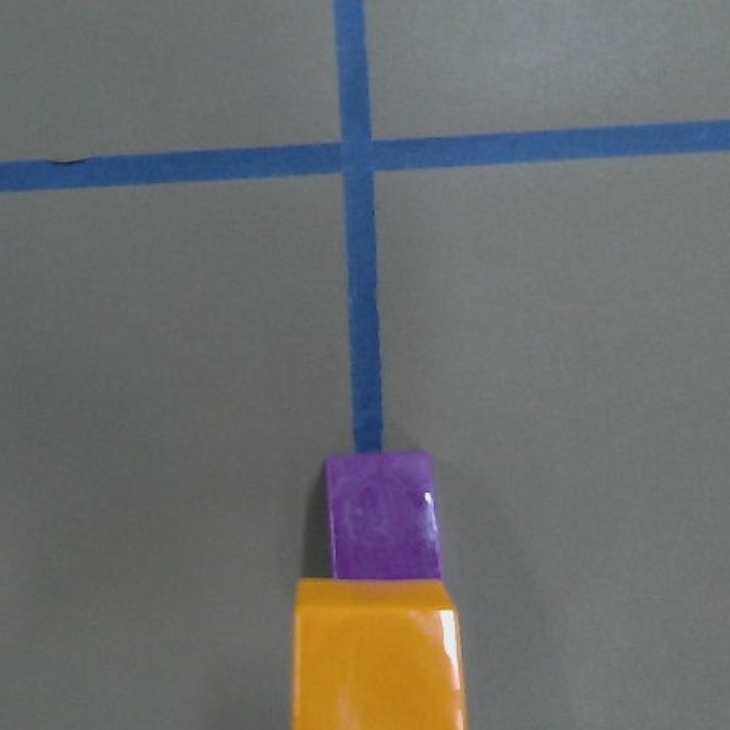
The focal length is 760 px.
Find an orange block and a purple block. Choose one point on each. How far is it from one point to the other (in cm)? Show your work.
Orange block: at (378, 675), depth ≈ 14.3 cm
Purple block: at (382, 491), depth ≈ 21.8 cm
Gap across the image ≈ 2.6 cm
Depth gap = 21.8 - 14.3 = 7.5 cm
Total distance = √(gap across the image² + depth gap²) = √(2.6² + 7.5²) = 7.9 cm
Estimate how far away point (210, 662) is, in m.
0.245
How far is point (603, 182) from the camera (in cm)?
24.2
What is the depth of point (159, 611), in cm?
24.6
